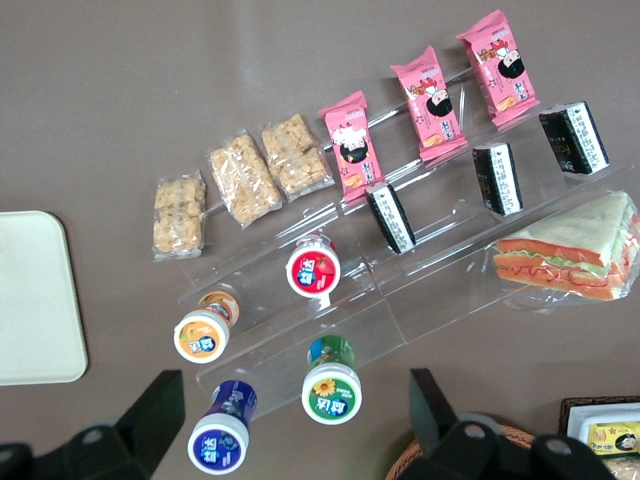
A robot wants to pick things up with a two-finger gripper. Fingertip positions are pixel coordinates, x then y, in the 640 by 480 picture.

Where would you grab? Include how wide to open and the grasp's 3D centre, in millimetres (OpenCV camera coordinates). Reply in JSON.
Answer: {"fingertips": [[395, 122], [457, 103]], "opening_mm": 82, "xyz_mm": [130, -163, 490]}

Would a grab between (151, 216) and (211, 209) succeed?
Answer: Yes

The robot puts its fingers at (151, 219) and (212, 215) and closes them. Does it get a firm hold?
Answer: Yes

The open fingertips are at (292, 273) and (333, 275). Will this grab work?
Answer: No

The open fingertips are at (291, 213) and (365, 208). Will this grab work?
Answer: No

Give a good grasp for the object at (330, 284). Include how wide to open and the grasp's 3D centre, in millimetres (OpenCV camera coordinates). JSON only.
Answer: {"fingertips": [[279, 260], [348, 268]], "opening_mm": 75, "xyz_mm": [-11, 26, 420]}

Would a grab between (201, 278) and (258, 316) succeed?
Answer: No

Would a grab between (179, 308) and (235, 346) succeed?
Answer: Yes

